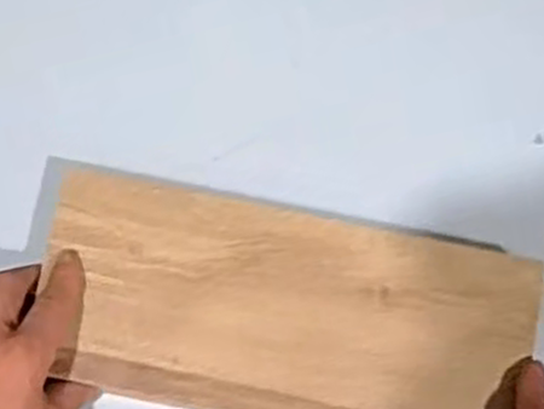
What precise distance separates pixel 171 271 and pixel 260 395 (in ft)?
0.305

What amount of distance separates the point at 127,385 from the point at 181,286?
0.070 metres

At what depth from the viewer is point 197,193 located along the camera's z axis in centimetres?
57.0

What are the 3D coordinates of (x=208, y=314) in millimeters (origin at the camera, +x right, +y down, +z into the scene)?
(-39, 67, 558)

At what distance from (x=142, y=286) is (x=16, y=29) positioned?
24.5 centimetres

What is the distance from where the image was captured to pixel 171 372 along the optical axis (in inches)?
21.50

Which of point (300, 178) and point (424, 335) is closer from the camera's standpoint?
point (424, 335)

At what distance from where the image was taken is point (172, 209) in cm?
56.8

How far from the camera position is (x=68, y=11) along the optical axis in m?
0.700

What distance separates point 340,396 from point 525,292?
0.416ft

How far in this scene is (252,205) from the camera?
57.1 centimetres

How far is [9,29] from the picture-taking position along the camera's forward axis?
26.62 inches

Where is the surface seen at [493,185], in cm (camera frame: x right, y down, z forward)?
(14.6, -1.1, 65.1)

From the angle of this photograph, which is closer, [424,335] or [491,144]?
[424,335]

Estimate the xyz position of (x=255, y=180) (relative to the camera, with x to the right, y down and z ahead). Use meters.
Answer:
(-0.013, -0.017, 0.697)

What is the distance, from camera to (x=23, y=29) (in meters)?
0.682

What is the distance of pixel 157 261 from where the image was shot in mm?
561

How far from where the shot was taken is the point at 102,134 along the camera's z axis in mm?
693

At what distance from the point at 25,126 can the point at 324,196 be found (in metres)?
0.224

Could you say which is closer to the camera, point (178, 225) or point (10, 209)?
point (178, 225)

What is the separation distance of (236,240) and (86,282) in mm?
96
